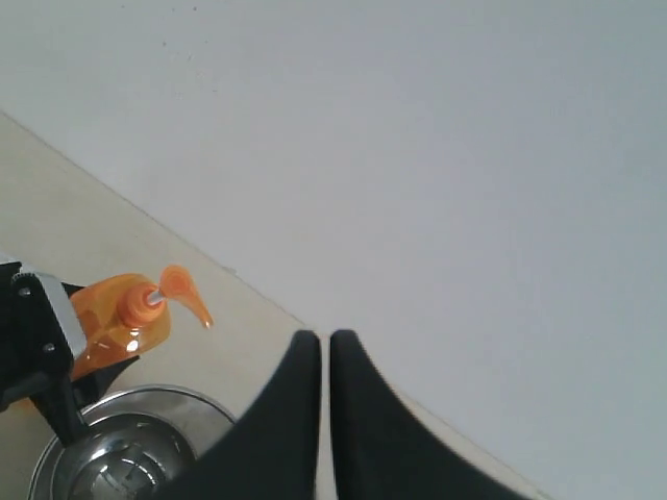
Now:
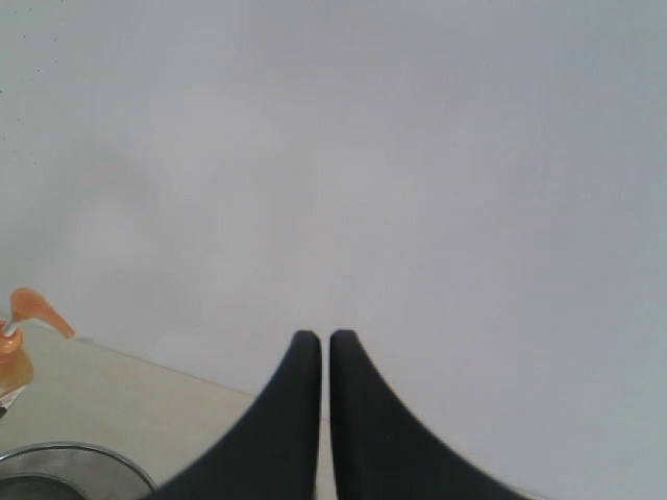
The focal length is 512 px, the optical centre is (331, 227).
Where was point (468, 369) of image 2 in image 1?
[631, 439]
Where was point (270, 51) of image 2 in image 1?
[498, 16]
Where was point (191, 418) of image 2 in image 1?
hidden
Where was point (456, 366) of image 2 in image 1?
[618, 431]
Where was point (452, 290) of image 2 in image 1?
[645, 351]
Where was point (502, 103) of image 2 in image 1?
out of view
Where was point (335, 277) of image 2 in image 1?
[498, 292]
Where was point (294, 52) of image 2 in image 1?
[529, 22]
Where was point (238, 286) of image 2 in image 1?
[386, 268]
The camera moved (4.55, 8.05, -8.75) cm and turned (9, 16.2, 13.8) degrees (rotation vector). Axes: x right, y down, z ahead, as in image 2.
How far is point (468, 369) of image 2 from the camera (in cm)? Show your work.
Match in image 1: (631, 439)
Lens distortion: small
With the camera's turn undone = (631, 439) rotated by (-9, -16.2, -13.8) degrees = (520, 446)
Parallax in y = 446 - 369 = 77 px
Pixels from centre = 446 - 227 = 219 px
Depth = (focal length · move down - pixels from centre · move ahead) / parallax = (512 · 8.05 - 219 · (-8.75)) / 77 = (4121.6 - (-1916.25)) / 77 = 6037.85 / 77 = 78.4 cm
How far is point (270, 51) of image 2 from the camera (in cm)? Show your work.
Match in image 1: (498, 16)
Lens distortion: small
With the camera's turn undone = (498, 16) rotated by (-9, -16.2, -13.8) degrees = (304, 97)
Parallax in y = 97 - 51 = 46 px
Pixels from centre = 97 - 227 = -130 px
Depth = (focal length · move down - pixels from centre · move ahead) / parallax = (512 · 8.05 - (-130) · (-8.75)) / 46 = (4121.6 - 1137.5) / 46 = 2984.1 / 46 = 64.9 cm
